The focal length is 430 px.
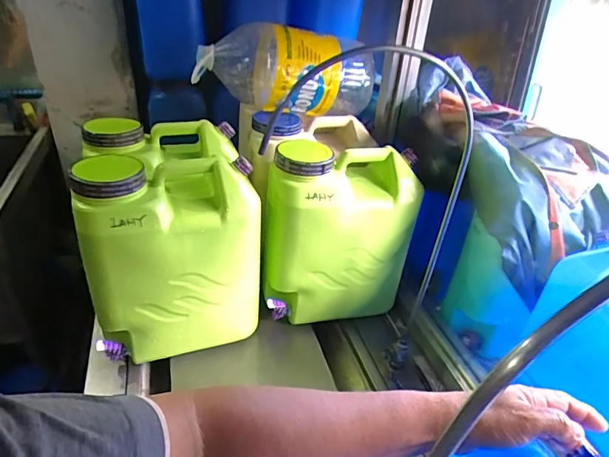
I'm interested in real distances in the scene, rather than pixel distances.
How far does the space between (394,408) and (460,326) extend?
78.6cm

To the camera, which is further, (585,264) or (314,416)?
(585,264)

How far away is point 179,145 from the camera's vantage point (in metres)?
1.081

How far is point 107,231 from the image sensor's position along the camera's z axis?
74.1 centimetres

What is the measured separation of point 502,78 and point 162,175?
3.357ft

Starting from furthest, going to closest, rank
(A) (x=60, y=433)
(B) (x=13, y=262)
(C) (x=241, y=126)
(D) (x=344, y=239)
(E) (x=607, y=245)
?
(B) (x=13, y=262) > (C) (x=241, y=126) > (D) (x=344, y=239) > (E) (x=607, y=245) > (A) (x=60, y=433)

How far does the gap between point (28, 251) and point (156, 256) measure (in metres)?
1.001

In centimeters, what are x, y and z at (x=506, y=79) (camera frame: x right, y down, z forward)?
(59.3, -43.7, 126.9)

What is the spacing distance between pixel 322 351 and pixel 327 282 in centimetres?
19.4

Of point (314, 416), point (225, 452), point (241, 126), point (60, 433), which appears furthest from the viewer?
point (241, 126)

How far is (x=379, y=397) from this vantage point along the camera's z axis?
1.273 ft

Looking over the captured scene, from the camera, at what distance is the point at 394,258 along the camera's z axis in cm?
101.9

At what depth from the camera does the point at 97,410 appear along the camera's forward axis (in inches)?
10.82

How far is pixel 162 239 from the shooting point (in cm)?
77.1

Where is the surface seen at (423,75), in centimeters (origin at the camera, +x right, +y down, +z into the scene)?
(31.6, -40.4, 114.5)

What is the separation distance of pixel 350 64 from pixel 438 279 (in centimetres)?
59.1

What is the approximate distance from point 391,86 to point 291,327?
0.666m

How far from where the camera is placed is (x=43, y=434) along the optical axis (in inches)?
9.13

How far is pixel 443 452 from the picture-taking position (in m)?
0.223

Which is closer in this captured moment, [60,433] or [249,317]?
[60,433]

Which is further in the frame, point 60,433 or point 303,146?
point 303,146

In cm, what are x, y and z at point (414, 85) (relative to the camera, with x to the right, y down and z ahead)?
(29.5, -38.1, 115.3)

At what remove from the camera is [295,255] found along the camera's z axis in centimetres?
94.5
